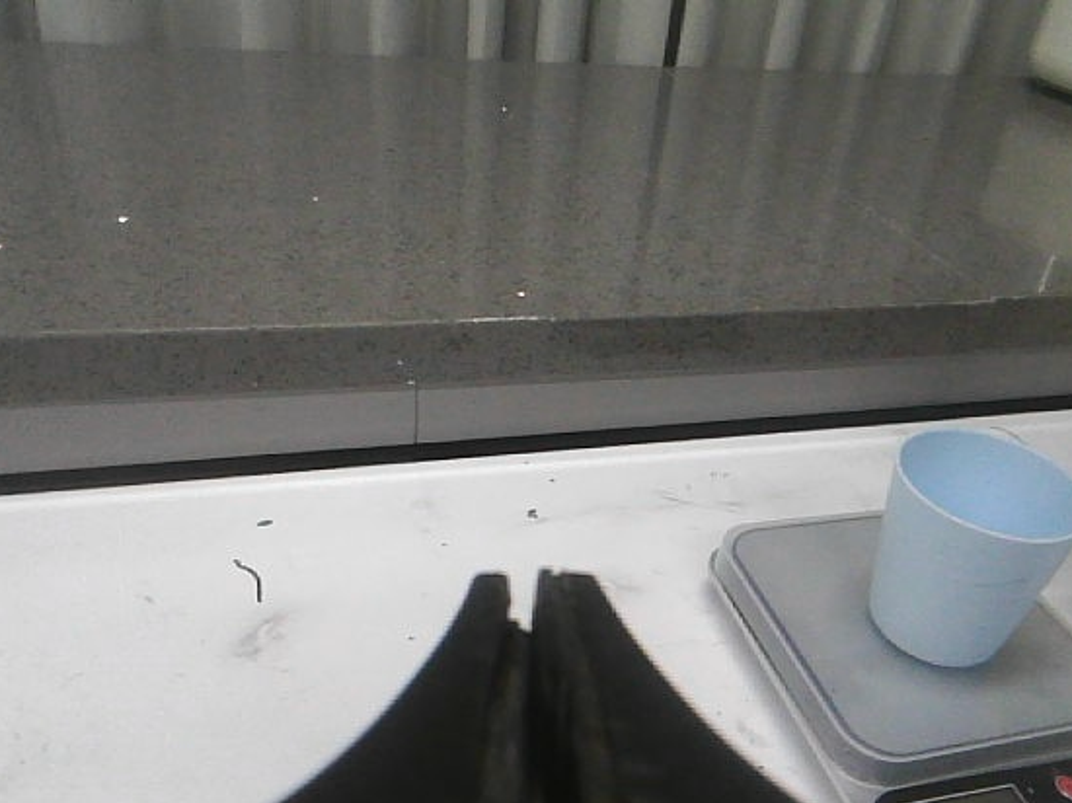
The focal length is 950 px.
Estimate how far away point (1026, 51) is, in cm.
124.6
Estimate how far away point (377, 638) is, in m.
0.455
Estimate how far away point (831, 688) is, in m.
0.402
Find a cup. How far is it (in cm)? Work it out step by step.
Location: (930, 603)
Edges: (910, 654), (1016, 443)
Apparent size = √((1016 - 910)² + (654 - 443)²) = 236 px
Physical size ≈ 10.2 cm
Distance = focal length × physical size / apparent size = 950 × 10.2 / 236 = 41.1 cm
